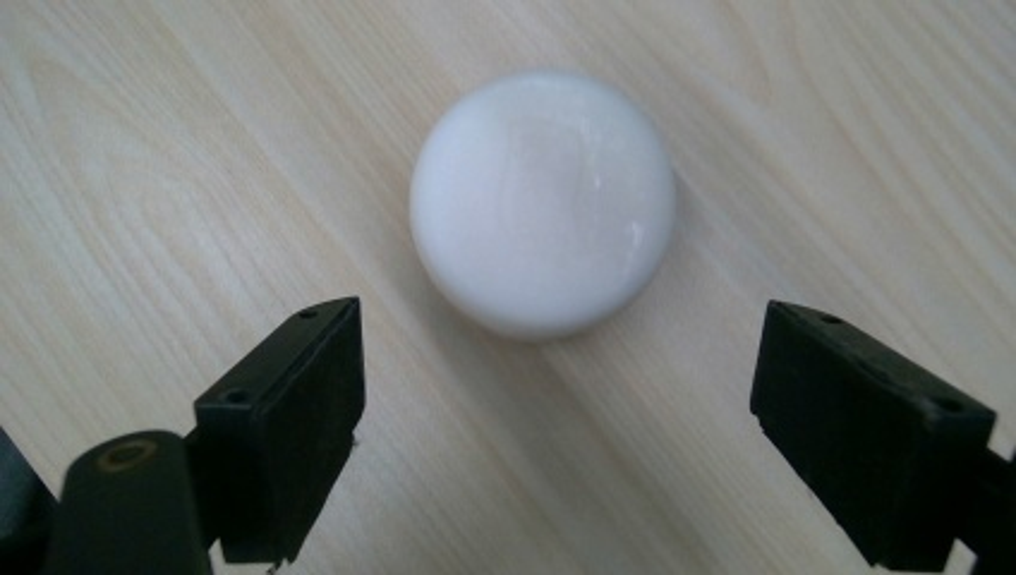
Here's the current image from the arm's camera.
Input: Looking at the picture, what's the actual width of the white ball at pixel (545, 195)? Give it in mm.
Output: That'd be about 62 millimeters.
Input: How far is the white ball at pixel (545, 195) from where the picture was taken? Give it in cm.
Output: I'd estimate 11.9 centimeters.
